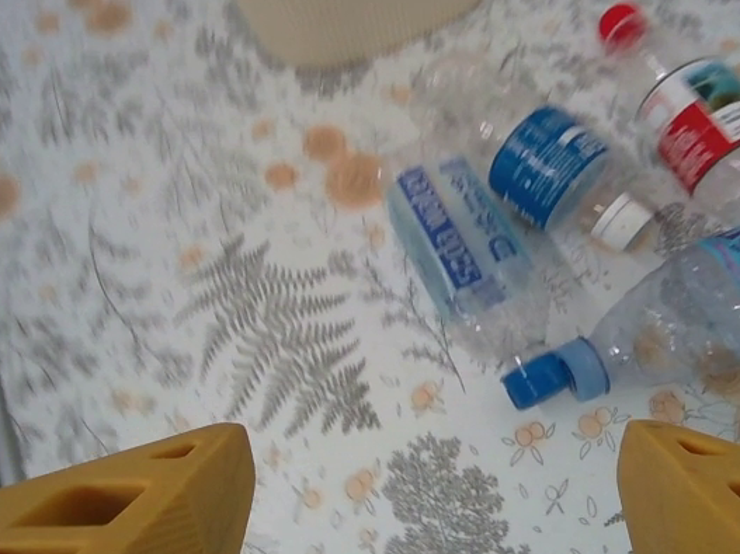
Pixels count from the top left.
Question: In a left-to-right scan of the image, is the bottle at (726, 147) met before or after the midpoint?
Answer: after

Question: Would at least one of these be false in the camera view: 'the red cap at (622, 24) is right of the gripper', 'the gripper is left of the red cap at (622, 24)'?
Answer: no

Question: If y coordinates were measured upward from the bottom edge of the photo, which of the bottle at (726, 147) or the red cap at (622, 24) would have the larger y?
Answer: the red cap

